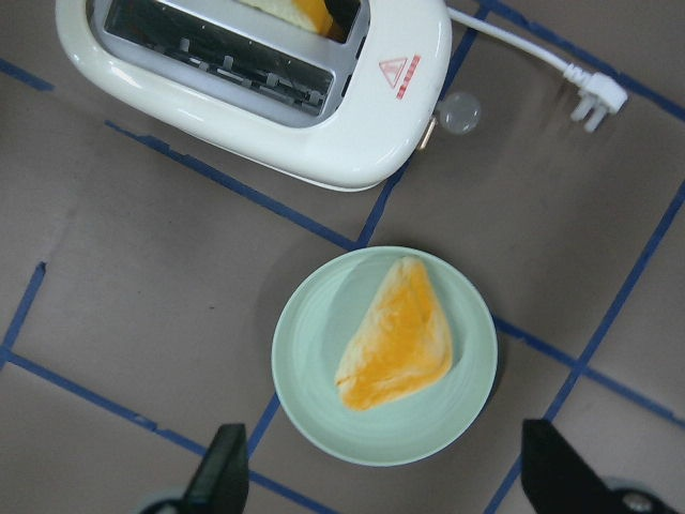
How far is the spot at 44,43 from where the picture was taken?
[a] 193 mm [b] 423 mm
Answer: b
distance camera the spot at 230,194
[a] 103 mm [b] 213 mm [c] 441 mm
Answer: c
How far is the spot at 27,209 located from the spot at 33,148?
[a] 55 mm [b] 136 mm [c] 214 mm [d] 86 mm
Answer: a
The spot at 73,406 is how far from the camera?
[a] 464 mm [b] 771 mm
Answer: a
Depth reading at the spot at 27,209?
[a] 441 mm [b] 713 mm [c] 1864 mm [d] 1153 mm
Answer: a
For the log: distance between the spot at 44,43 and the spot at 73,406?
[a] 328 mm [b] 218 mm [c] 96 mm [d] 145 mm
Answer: a
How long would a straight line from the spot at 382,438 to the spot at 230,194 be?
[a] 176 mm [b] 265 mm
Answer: b
